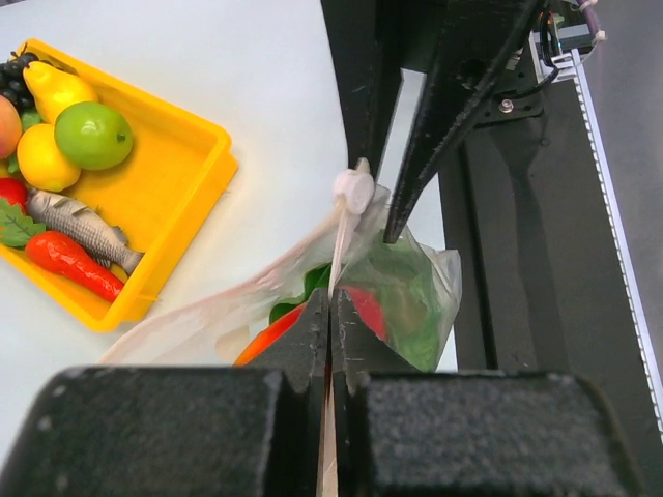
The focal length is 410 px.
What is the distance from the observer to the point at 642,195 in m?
0.37

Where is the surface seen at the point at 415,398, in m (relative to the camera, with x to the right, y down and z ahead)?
(0.007, 0.012, 0.032)

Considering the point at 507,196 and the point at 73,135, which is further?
the point at 73,135

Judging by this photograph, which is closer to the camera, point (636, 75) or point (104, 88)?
point (636, 75)

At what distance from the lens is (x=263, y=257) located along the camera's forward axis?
0.45 meters

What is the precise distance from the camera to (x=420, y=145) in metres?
0.14

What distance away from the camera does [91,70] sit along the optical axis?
1.637 feet

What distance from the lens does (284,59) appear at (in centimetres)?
51.1

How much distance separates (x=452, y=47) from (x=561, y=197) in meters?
0.32

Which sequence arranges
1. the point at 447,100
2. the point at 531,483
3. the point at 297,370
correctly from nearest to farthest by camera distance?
the point at 531,483
the point at 297,370
the point at 447,100

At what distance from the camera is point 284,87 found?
50.0 cm

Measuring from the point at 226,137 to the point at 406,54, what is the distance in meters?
0.33

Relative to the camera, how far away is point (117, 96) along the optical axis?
0.50 metres

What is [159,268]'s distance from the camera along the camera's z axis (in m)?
0.44

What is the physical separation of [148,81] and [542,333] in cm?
57.3

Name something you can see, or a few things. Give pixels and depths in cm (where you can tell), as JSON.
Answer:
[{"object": "green apple", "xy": [94, 136], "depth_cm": 47.1}, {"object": "green lettuce", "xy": [399, 291]}, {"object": "small white nub", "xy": [354, 191], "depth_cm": 14.9}, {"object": "yellow tray", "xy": [223, 167], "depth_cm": 45.0}]

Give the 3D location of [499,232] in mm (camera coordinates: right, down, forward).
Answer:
(164, -16, 387)

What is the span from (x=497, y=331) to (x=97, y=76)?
1.779ft
